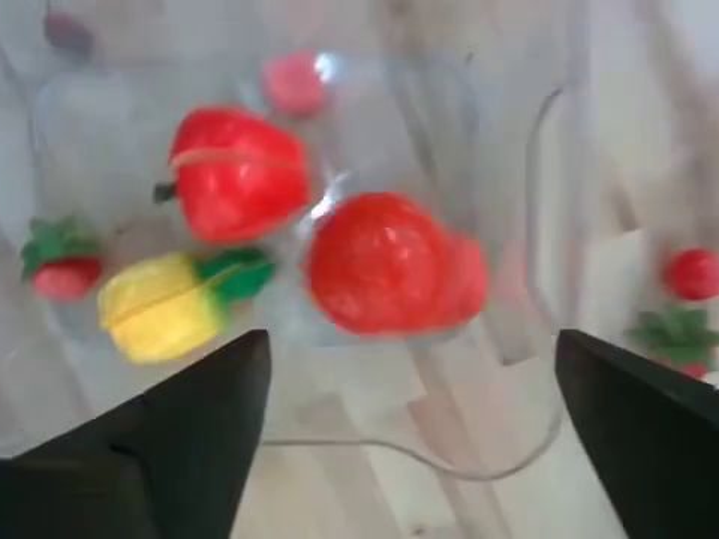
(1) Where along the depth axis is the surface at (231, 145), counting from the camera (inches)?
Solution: 8.0
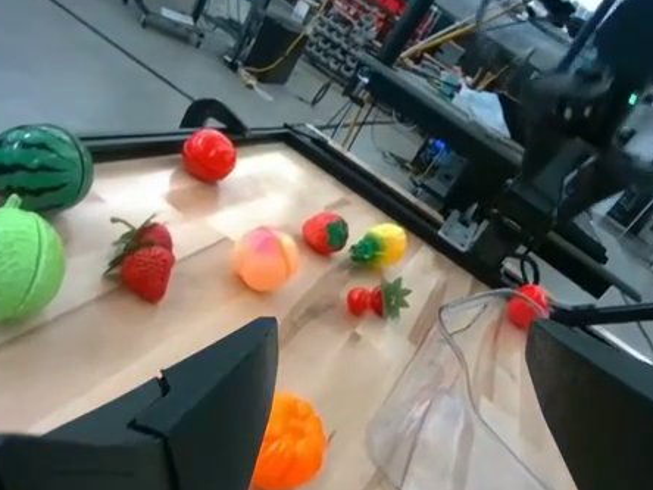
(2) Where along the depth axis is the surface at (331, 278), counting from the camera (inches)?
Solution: 18.6
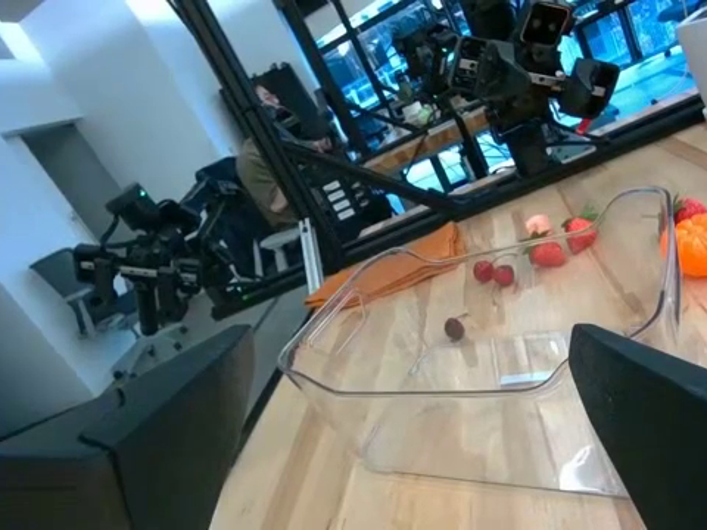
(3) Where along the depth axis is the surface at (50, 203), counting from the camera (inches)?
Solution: 132.0
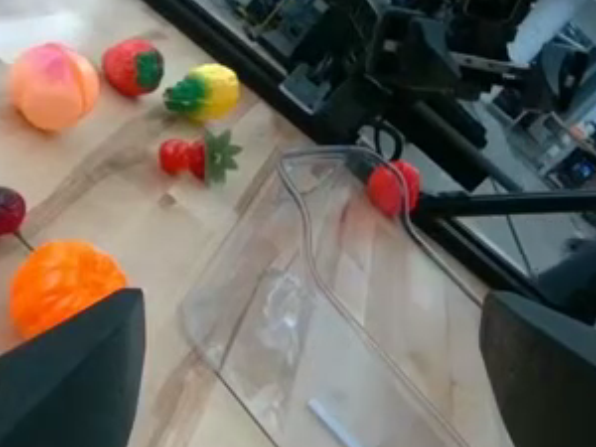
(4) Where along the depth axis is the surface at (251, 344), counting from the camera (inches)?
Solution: 12.6
